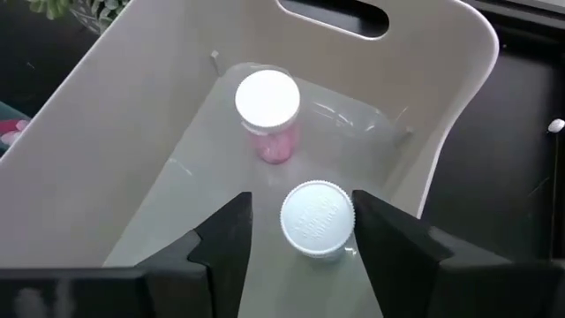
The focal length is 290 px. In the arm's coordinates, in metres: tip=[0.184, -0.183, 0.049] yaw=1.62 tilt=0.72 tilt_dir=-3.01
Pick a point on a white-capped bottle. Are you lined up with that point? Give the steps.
White-capped bottle: at (315, 219)
Spot straight below the gripper: (308, 205)
Offset right in the image: about 0.002 m
Offset up in the image: about -0.007 m
Image right, in the arm's axes = (cos(yaw), sin(yaw)) = (cos(1.62), sin(1.62)) = (-0.049, 0.999)
Image up, in the arm's axes = (-sin(yaw), cos(yaw)) = (-0.999, -0.049)
Move = offset right * image right + offset up * image up = 0.002 * (-0.049, 0.999) + (-0.007) * (-0.999, -0.049) = (0.007, 0.002) m
Goal = tip + move = (0.184, -0.183) + (0.007, 0.002) = (0.191, -0.181) m
Length of the move = sqrt(0.007^2 + 0.002^2) = 0.007 m
Lined up (within 0.02 m)? 0.007 < 0.02, so yes
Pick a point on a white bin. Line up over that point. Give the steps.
White bin: at (159, 132)
Spot straight below the gripper: (308, 205)
Offset right in the image: about -0.079 m
Offset up in the image: about 0.045 m
Image right, in the arm's axes = (cos(yaw), sin(yaw)) = (cos(1.62), sin(1.62)) = (-0.049, 0.999)
Image up, in the arm's axes = (-sin(yaw), cos(yaw)) = (-0.999, -0.049)
Move = offset right * image right + offset up * image up = -0.079 * (-0.049, 0.999) + 0.045 * (-0.999, -0.049) = (-0.041, -0.081) m
Goal = tip + move = (0.184, -0.183) + (-0.041, -0.081) = (0.143, -0.264) m
Length of the move = sqrt((-0.041)^2 + (-0.081)^2) = 0.091 m
Lined up already (within 0.02 m)? 0.091 >= 0.02, so no
